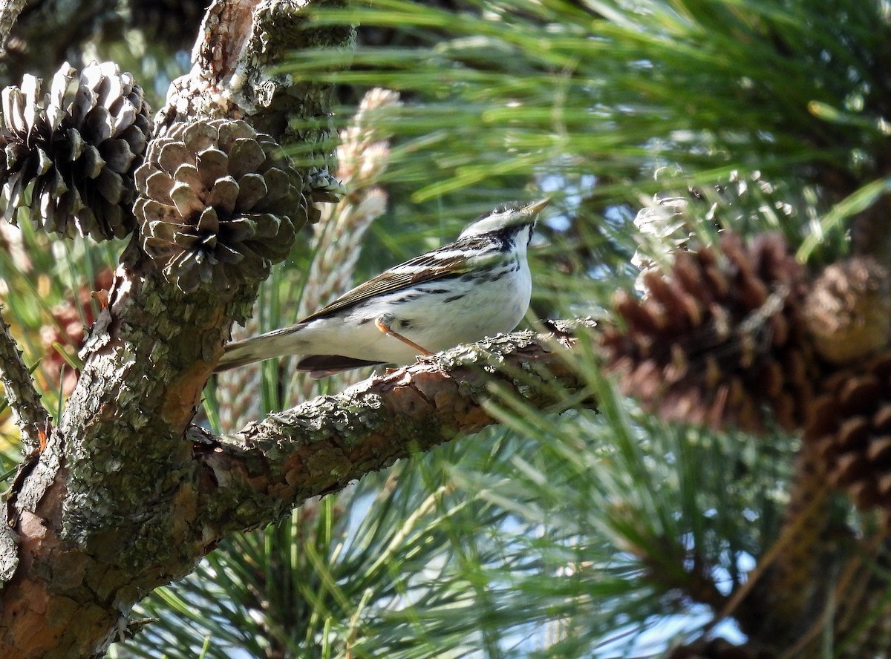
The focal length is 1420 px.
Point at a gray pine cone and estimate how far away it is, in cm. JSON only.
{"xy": [217, 205], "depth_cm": 54.9}
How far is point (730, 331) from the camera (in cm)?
41.1
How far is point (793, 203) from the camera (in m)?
0.425
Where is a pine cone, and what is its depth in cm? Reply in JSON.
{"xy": [719, 337], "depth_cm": 41.2}
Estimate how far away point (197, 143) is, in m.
0.548
